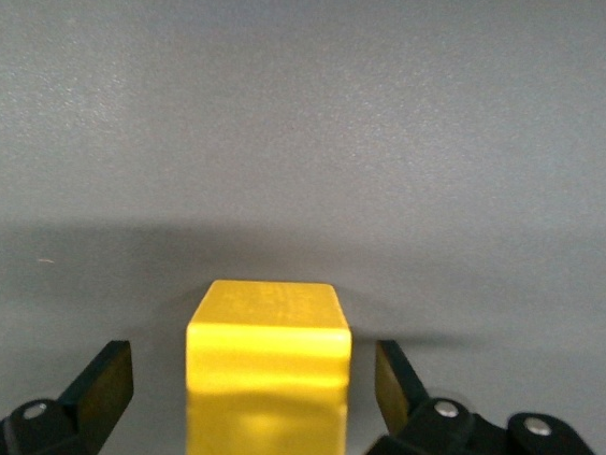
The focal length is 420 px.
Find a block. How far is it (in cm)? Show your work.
Position in the image: (268, 343)
Opposite edges: (186, 372), (348, 372)
Size in the image = 348 - 186 = 162 px
Physical size ≈ 4.8 cm
Distance from the camera = focal length * physical size / size in the image = 420 * 4.8 / 162 = 12.4 cm
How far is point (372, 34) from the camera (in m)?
0.162
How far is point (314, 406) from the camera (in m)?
0.123
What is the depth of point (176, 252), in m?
0.169
